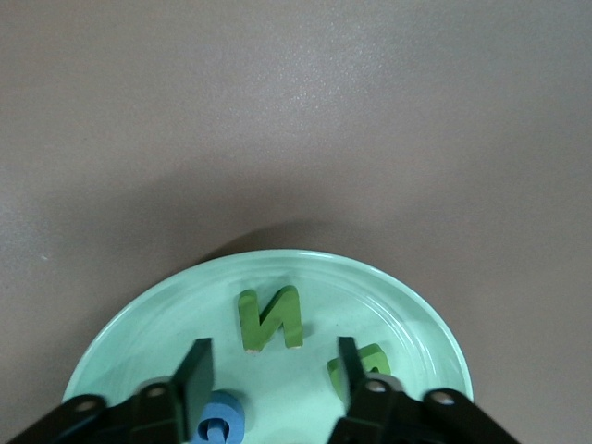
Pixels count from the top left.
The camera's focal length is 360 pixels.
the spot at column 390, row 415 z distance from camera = 0.102 m.
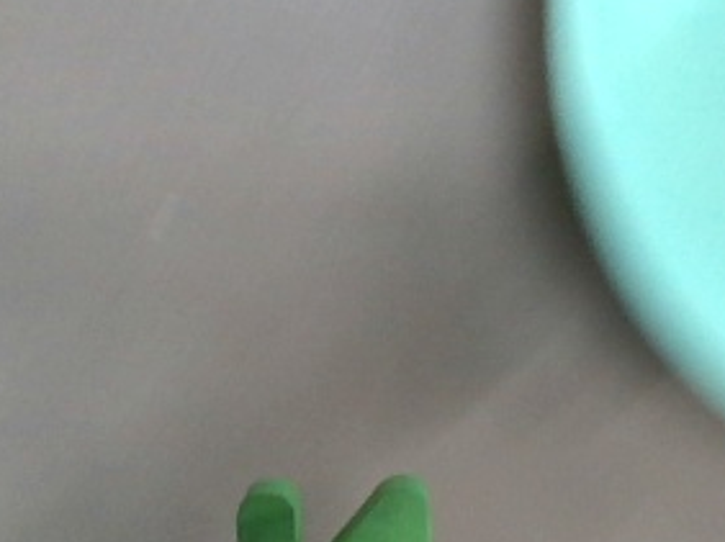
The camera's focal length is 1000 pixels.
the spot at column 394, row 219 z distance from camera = 0.203 m.
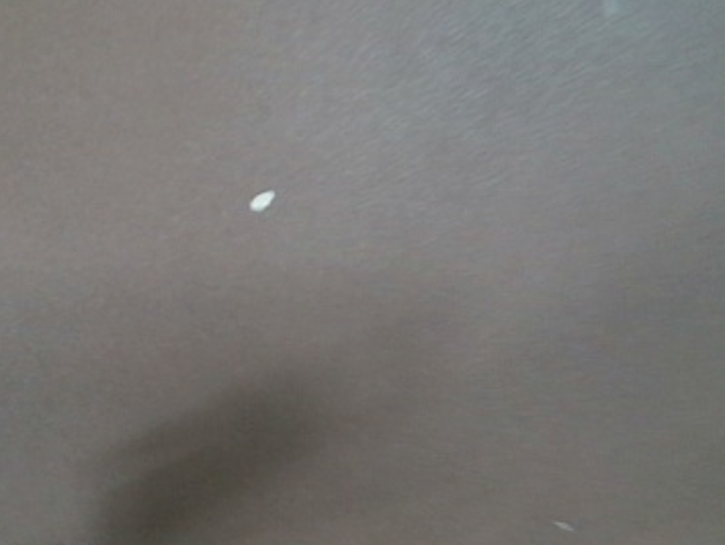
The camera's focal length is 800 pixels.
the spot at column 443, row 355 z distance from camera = 0.175 m.
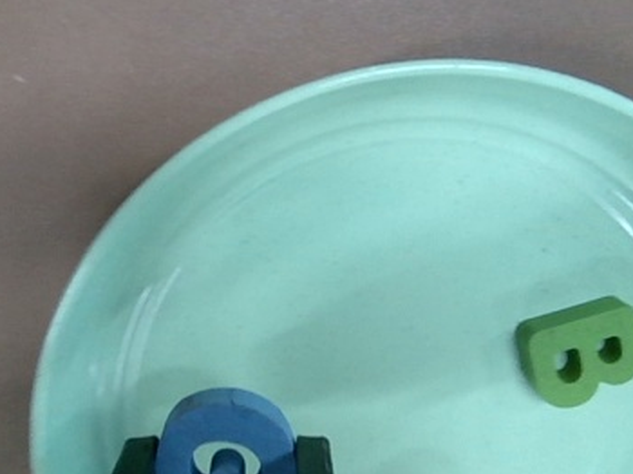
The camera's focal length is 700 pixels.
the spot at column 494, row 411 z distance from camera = 0.202 m.
